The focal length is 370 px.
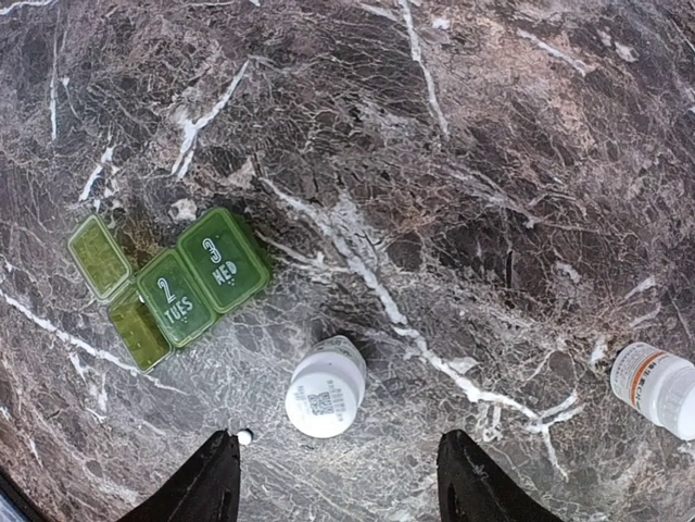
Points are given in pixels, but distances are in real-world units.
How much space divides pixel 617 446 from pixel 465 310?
0.436ft

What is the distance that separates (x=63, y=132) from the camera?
187 millimetres

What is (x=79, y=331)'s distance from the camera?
0.632 ft

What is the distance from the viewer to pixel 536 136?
0.502ft

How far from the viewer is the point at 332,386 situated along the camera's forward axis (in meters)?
0.122

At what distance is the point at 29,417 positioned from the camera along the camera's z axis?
0.208 metres

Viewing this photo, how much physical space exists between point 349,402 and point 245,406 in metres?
0.082

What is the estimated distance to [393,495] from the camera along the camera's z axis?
172mm

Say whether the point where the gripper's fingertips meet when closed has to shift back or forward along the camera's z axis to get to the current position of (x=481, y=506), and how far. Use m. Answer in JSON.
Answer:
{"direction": "back", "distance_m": 0.030}

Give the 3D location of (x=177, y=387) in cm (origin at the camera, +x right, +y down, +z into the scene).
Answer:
(-8.8, 6.9, 18.5)

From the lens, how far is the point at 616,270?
151 millimetres

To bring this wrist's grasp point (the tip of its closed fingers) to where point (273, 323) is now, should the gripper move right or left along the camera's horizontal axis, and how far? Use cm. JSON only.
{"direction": "left", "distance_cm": 3.1}

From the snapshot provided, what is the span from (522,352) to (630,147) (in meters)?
0.121

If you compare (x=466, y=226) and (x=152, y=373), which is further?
(x=152, y=373)

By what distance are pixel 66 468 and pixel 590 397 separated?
0.358 meters

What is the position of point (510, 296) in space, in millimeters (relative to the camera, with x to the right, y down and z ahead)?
(80, 16, 159)

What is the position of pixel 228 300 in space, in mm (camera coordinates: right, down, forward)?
(-45, 16, 150)

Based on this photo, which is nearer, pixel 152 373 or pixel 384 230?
pixel 384 230

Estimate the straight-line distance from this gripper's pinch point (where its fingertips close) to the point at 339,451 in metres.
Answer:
0.093

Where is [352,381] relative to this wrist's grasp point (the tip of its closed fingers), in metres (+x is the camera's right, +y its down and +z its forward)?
(0.005, -0.010, 0.033)

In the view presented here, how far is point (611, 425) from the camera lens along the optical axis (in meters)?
0.154

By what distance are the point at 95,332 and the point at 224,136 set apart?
14.0 cm

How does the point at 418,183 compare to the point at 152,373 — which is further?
the point at 152,373

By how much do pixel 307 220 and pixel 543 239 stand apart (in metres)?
0.111

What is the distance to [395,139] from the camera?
16.2cm
